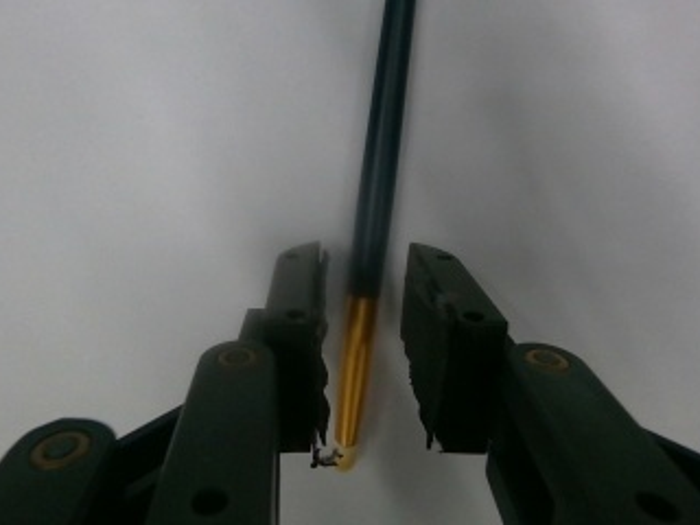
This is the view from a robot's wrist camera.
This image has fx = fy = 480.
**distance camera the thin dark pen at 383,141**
10.9 centimetres

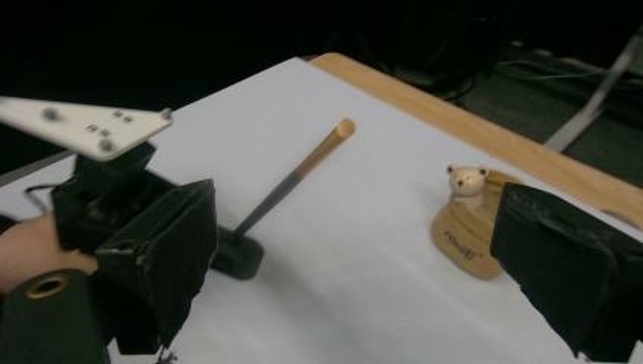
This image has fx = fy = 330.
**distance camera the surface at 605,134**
141.3 centimetres

